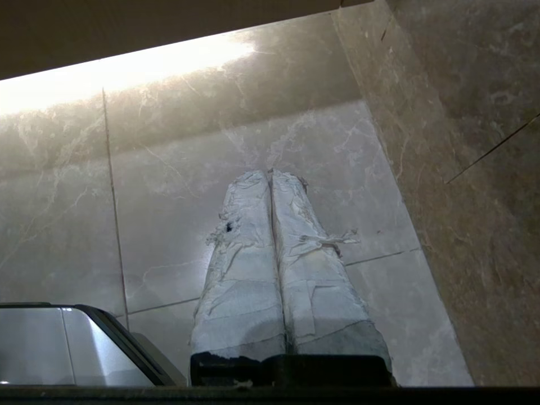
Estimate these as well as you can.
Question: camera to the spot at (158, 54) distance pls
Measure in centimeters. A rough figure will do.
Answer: 79

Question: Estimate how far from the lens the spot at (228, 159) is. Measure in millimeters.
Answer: 719

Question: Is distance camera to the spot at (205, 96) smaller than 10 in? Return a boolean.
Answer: False

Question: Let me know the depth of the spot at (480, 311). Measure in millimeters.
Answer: 568

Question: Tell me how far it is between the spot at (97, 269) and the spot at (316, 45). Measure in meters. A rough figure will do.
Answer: 0.66

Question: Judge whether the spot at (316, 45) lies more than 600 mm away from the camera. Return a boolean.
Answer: True

